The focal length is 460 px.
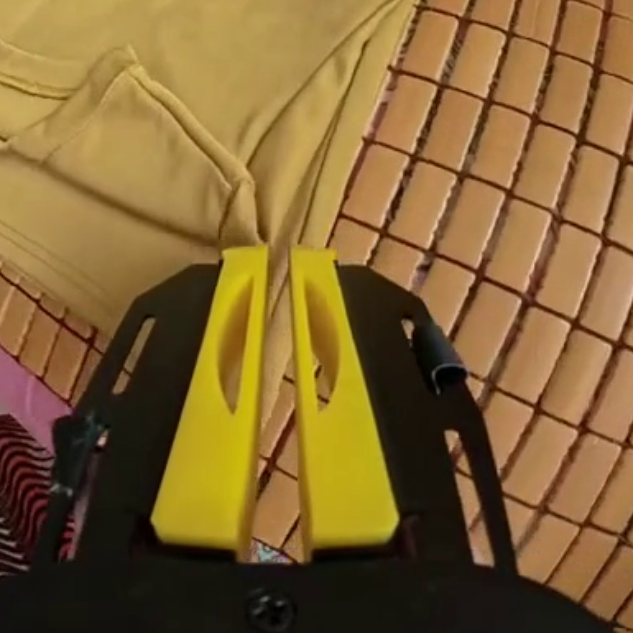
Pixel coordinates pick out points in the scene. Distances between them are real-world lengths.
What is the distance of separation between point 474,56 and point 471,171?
52 mm

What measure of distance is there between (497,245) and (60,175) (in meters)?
0.213

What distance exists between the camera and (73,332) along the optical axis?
0.209 meters

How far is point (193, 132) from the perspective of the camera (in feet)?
0.621

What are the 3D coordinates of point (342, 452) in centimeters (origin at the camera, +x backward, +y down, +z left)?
(-7.2, 2.2, -0.4)

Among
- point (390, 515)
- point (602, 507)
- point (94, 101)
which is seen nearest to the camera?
point (390, 515)

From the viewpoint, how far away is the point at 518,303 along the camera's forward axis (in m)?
0.165

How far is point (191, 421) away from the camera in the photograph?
0.245 feet

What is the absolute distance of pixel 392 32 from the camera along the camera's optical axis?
0.175m

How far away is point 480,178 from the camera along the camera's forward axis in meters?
0.170

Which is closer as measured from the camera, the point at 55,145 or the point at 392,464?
the point at 392,464

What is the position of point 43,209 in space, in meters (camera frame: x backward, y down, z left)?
(-0.210, -0.053, 0.143)

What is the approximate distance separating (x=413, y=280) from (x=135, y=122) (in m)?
0.150

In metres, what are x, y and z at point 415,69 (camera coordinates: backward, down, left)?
(-0.175, -0.103, -0.044)

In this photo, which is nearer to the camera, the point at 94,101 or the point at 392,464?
the point at 392,464

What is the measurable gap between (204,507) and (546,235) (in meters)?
0.156

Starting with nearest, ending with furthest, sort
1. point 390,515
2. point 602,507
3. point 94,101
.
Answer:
point 390,515 → point 602,507 → point 94,101

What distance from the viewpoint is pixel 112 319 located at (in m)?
0.198

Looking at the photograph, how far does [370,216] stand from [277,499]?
12.1cm

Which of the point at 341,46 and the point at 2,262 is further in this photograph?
the point at 2,262

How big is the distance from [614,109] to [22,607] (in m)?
0.227

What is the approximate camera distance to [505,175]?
16.7cm

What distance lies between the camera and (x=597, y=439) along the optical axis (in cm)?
15.8
